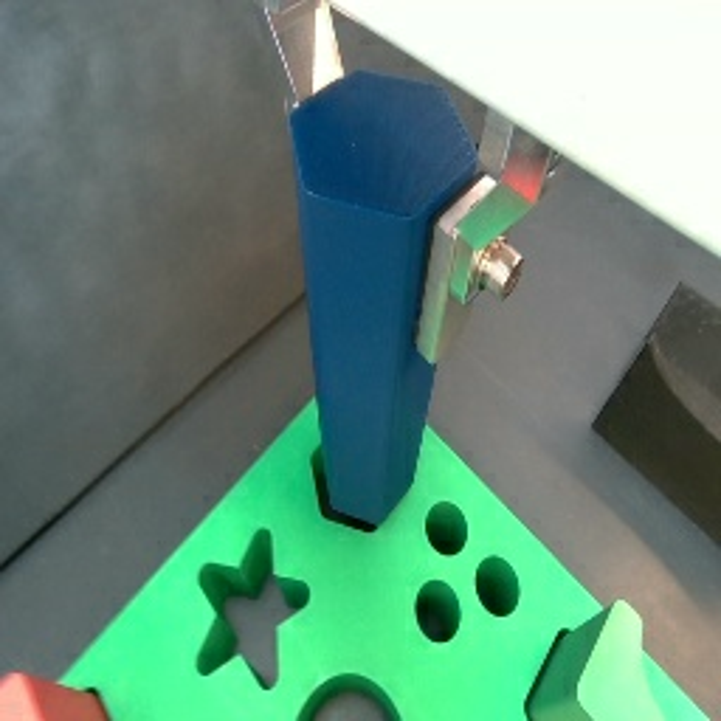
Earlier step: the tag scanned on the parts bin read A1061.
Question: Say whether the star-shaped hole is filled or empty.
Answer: Empty

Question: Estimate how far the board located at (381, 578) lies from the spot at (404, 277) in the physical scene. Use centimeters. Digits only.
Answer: 14.1

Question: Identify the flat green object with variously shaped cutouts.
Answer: It is a shape-sorting board with holes for pieces to fit into.

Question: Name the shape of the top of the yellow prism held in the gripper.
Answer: The prism in the gripper is blue, not yellow, and its top is a hexagon.

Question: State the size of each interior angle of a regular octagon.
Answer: Each interior angle of a regular octagon is 135 degrees.

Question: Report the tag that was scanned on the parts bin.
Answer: A1061

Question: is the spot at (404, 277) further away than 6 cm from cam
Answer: yes

